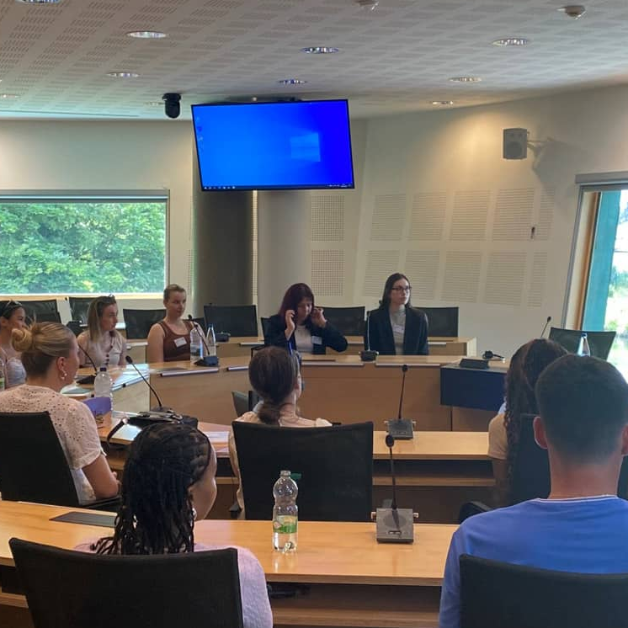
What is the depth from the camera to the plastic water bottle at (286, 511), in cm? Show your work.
Opposite edges: (285, 470), (285, 553)
Physical span across the line of sight ~ 24.0 cm
Apparent span = 553 - 470 = 83 px
Focal length ~ 1160 px
Depth = focal length * physical span / apparent span = 1160 * 24.0 / 83 = 335.4 cm
